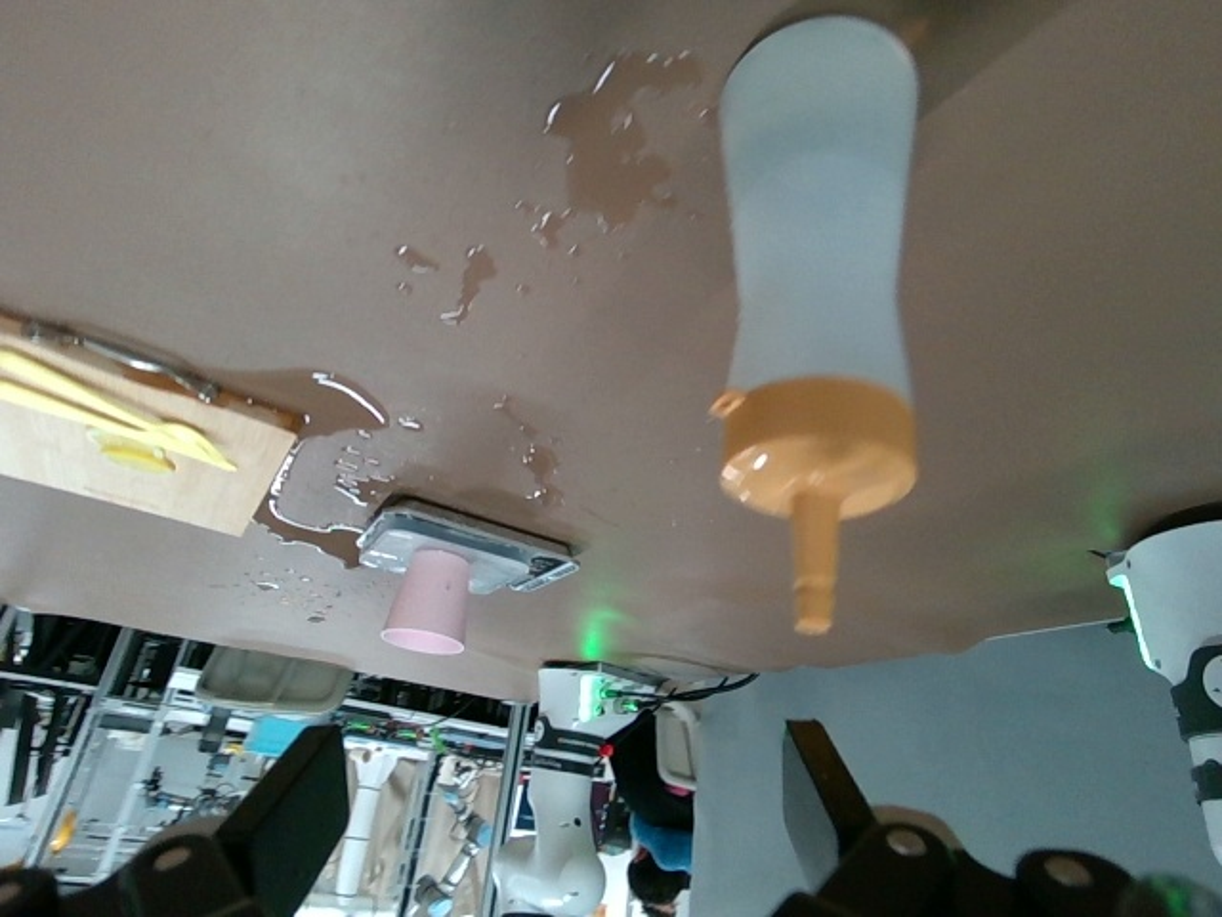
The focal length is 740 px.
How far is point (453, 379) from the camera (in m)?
0.49
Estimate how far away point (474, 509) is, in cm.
70.7
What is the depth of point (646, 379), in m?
0.47
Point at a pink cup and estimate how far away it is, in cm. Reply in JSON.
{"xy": [424, 602], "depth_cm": 66.4}
